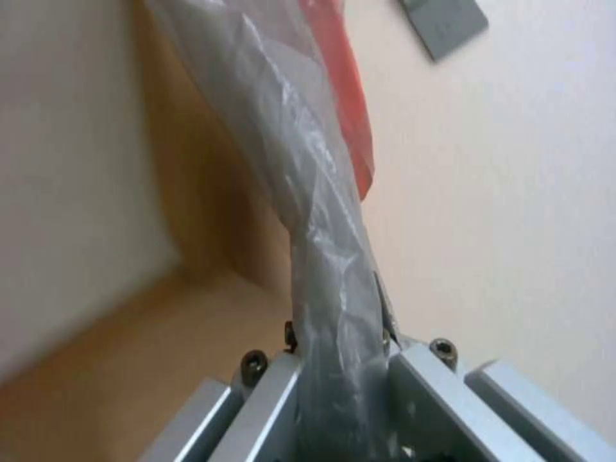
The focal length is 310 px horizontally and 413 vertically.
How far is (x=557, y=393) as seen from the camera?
337mm

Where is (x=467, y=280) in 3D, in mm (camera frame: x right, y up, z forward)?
(196, -44, 384)

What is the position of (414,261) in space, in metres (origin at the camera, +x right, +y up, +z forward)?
(0.136, -0.028, 0.404)

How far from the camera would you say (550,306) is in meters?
0.36

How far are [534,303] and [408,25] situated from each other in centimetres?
34.4

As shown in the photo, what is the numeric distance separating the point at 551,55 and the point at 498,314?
276mm

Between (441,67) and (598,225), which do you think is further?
(441,67)

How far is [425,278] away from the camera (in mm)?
397

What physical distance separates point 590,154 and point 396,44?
275 millimetres

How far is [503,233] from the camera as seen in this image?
1.262 feet

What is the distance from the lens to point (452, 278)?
15.29 inches

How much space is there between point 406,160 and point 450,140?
0.06 meters

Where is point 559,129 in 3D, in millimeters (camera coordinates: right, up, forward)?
(320, 99, 393)

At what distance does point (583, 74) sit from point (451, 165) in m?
0.19

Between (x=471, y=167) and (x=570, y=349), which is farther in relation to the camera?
(x=471, y=167)

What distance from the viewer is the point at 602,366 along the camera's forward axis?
1.088ft

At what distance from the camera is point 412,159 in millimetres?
434

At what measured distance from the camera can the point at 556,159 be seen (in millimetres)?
387

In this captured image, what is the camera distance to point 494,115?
1.372 ft

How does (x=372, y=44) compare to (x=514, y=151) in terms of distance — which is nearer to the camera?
(x=514, y=151)

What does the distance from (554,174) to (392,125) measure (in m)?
0.21
